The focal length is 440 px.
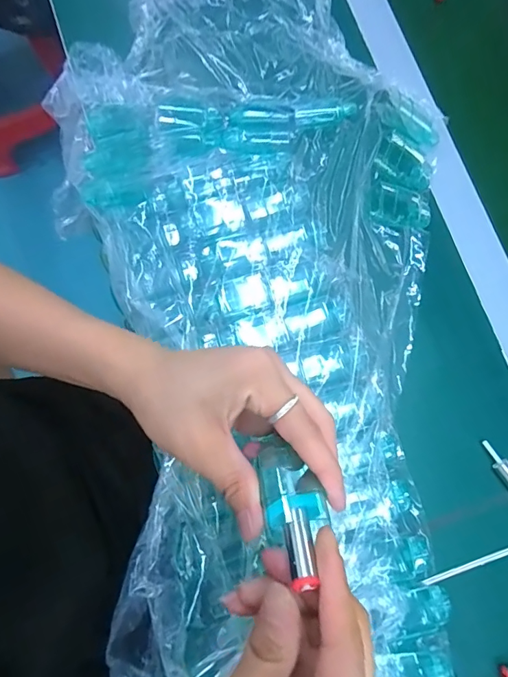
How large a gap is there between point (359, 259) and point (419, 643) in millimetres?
312

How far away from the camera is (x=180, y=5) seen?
0.45 m

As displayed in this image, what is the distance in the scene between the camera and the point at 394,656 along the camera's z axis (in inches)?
12.08

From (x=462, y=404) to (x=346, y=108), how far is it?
300mm

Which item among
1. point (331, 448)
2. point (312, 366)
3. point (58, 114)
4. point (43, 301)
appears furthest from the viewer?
point (58, 114)

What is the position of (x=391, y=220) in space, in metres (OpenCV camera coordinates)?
(0.127, -0.108, 0.399)

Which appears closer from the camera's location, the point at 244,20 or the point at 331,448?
the point at 331,448

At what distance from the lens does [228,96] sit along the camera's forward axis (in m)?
0.44

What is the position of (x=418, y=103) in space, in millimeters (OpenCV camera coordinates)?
(158, -225, 421)

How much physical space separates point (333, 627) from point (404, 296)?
0.28 meters

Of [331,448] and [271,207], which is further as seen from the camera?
[271,207]

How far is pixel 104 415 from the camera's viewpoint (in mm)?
490

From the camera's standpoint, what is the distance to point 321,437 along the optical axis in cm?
23.4

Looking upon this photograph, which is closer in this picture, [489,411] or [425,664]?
[425,664]

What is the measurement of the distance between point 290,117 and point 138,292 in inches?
8.77

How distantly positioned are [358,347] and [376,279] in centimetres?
6.4

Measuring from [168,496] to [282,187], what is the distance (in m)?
0.28

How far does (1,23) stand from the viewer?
32.96 inches

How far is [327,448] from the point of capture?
233 mm

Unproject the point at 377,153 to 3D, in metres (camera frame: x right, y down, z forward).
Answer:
(0.116, -0.172, 0.409)

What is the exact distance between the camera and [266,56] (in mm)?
445

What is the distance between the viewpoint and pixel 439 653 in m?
0.32

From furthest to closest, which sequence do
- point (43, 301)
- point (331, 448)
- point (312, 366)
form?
point (312, 366), point (43, 301), point (331, 448)
